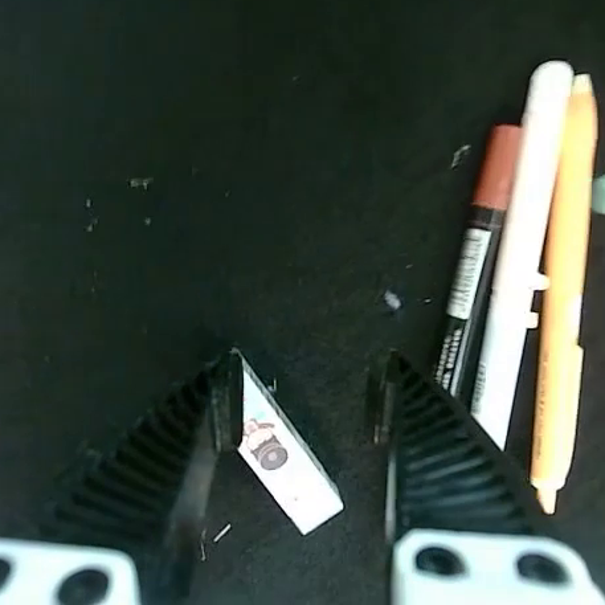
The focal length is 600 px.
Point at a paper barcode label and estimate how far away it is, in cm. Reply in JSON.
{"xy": [475, 244], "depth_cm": 19.5}
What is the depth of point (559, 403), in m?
0.20
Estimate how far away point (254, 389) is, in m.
0.19
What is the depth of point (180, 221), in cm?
18.9
